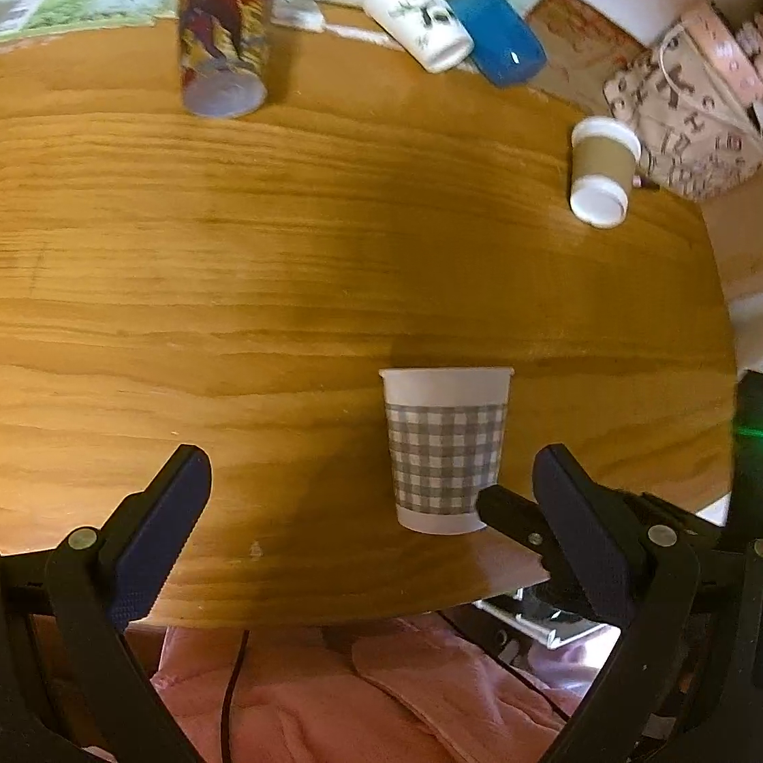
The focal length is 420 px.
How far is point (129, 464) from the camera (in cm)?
19.4
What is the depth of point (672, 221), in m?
0.41
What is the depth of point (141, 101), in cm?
23.7
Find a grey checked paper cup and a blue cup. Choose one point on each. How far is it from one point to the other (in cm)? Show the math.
Grey checked paper cup: pixel (444, 417), depth ≈ 19.2 cm
Blue cup: pixel (509, 54), depth ≈ 31.2 cm
Offset across the image ≈ 31.4 cm
Depth offset = 31.2 - 19.2 = 12.0 cm
Total distance = √(offset across the image² + depth offset²) = √(31.4² + 12.0²) = 33.6 cm
